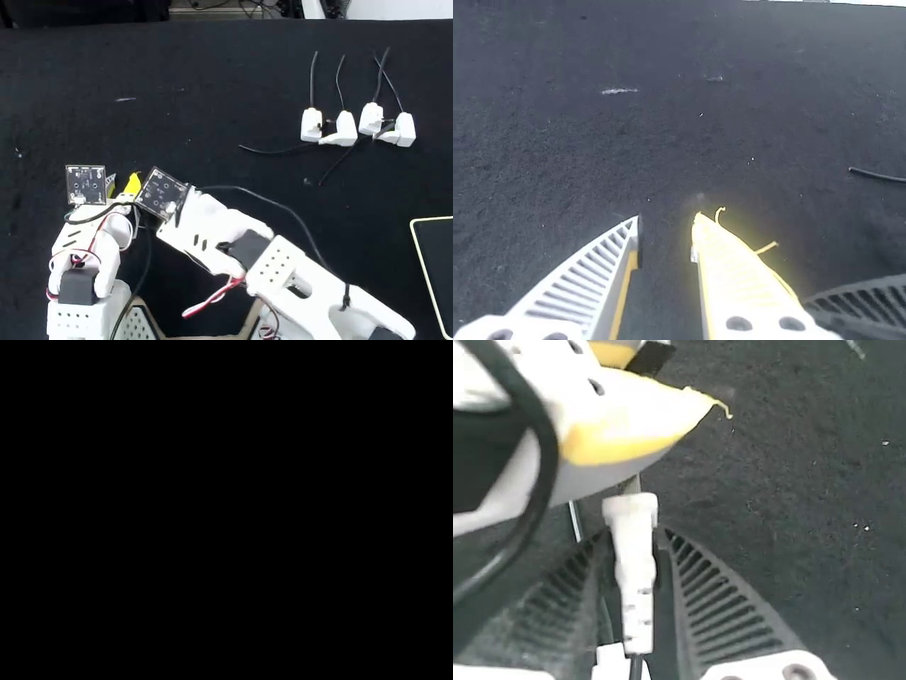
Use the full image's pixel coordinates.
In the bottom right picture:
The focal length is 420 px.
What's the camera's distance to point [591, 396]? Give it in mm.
79 mm, roughly.
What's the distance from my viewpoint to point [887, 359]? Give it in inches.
Somewhere near 11.3 in.
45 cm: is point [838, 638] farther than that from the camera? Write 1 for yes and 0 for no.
0
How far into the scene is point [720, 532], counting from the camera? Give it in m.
Estimated at 0.223 m.
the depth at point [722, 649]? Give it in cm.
Point [722, 649] sits about 8.6 cm away.
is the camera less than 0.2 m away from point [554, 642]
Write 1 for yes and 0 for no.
1
